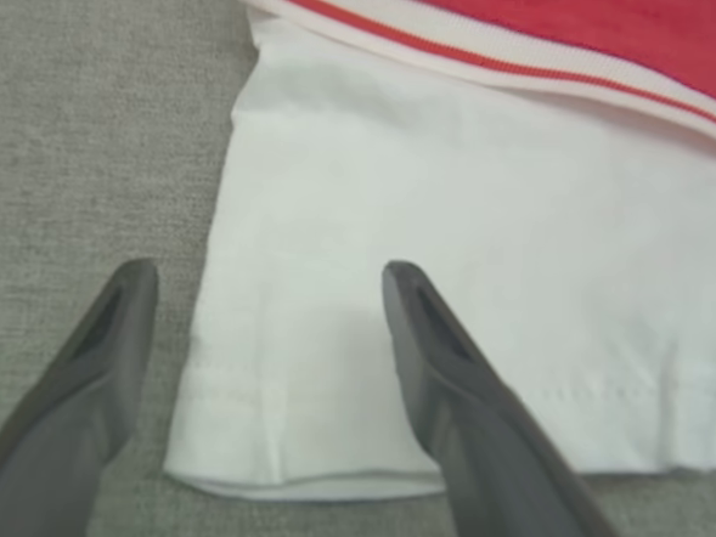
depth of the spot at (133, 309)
8.7 centimetres

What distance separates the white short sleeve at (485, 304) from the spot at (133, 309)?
7.2 centimetres

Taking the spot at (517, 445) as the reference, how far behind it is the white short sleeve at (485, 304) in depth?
5.3 centimetres

